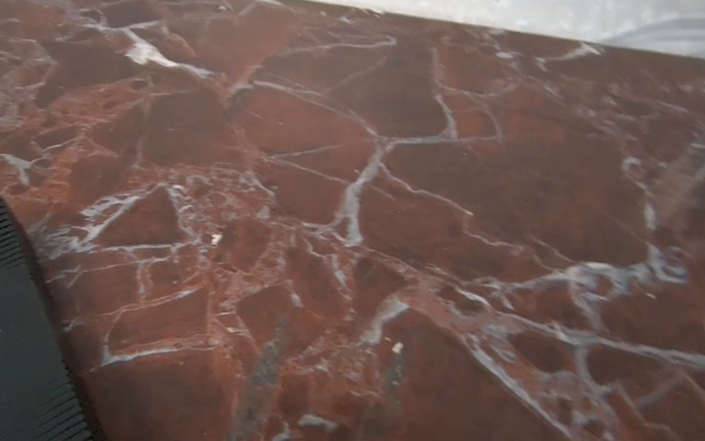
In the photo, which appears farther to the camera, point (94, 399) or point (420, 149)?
point (420, 149)

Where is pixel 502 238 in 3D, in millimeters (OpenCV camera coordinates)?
(78, 10, 254)

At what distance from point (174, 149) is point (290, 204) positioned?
0.255ft

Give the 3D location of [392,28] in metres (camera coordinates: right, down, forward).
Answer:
(0.027, -0.139, 0.370)

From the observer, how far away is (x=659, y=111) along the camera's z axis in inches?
13.69

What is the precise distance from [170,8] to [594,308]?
345mm

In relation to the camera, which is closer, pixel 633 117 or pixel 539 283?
pixel 539 283

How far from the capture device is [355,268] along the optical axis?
226 millimetres

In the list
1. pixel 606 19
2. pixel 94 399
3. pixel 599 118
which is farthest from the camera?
pixel 606 19

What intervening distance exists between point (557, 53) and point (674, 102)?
0.083 m

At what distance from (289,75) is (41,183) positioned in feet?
0.560

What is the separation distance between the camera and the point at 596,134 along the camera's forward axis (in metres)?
0.322

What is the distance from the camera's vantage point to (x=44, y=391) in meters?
0.139

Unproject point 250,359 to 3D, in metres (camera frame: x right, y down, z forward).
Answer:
(-0.045, 0.057, 0.186)

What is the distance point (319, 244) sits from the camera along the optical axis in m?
0.231

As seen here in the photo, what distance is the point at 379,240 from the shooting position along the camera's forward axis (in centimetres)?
23.9

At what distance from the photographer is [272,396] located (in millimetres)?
178

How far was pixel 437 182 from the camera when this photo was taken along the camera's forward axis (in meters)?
0.272

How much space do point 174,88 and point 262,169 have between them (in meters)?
0.091

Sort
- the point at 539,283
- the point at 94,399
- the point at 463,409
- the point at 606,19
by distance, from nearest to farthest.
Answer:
the point at 94,399 < the point at 463,409 < the point at 539,283 < the point at 606,19

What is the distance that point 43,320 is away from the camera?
15.4 centimetres

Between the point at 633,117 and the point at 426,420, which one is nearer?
the point at 426,420

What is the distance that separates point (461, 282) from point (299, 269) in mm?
80
